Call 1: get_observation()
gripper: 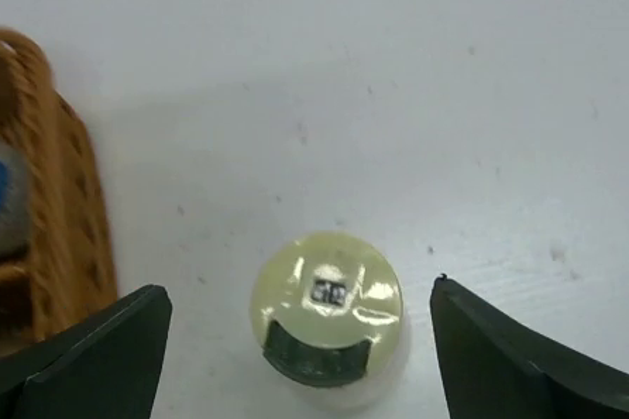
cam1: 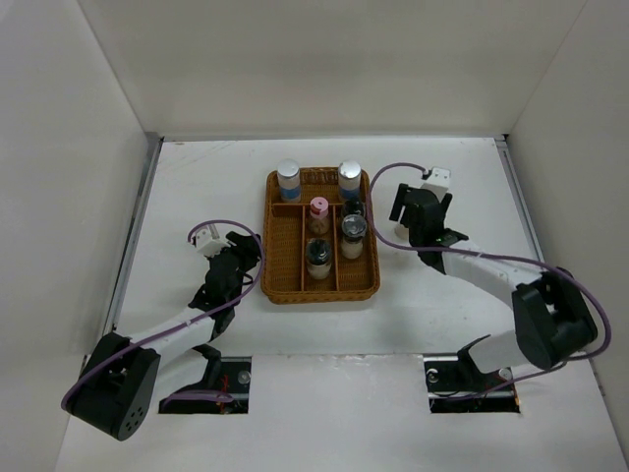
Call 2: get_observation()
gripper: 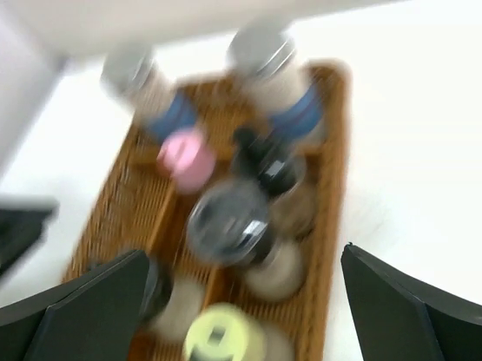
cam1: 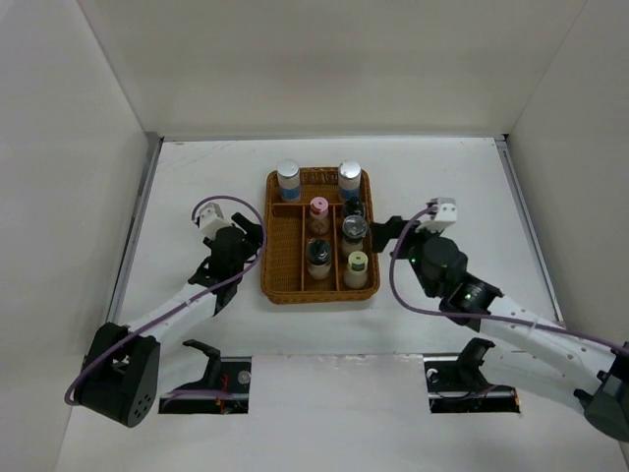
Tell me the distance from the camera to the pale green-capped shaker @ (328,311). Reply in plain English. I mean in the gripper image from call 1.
About 169 millimeters.
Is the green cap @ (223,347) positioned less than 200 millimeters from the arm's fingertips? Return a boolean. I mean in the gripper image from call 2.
true
